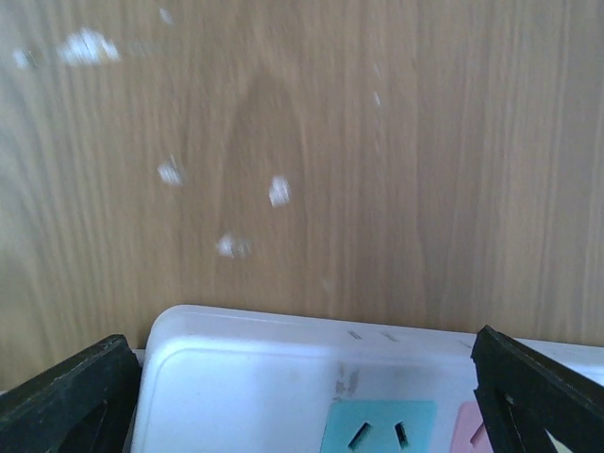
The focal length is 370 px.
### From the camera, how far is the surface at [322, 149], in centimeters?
11.5 cm, roughly.

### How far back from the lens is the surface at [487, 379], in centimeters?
I'd say 8.8 cm.

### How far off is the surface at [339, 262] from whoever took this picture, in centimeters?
It's about 12.1 cm away.

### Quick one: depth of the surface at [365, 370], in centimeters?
9.4 cm from the camera.

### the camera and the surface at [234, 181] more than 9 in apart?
no

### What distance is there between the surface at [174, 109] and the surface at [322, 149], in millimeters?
About 45 mm apart.

